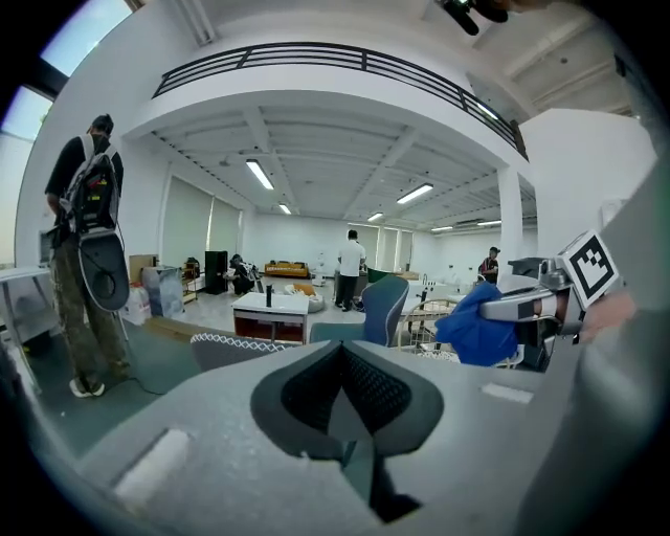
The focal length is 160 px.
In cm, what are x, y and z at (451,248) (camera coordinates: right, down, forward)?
(391.9, -60.2, 475.9)

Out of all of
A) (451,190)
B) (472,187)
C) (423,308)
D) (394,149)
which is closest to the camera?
(423,308)

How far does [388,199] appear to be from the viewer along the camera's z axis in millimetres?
4163

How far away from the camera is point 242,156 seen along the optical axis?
218.7 cm

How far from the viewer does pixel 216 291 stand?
131.40 inches

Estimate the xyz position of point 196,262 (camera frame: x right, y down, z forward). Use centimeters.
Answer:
(-343.4, -9.4, 310.1)

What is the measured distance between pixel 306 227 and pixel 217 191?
2852 mm

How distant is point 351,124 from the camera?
5.304 ft

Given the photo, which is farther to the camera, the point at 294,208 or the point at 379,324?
the point at 294,208

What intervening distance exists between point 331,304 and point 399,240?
3136 mm

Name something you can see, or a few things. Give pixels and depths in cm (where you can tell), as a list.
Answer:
- cloth (478,327): 16.5 cm
- backpack (86,251)

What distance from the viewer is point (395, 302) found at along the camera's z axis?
0.788 m

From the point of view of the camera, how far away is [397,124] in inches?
58.92

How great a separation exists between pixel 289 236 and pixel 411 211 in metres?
4.018

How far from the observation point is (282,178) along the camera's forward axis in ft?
10.264

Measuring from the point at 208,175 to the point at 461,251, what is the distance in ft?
25.410

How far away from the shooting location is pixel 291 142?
6.711 ft

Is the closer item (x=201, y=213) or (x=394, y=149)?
(x=394, y=149)
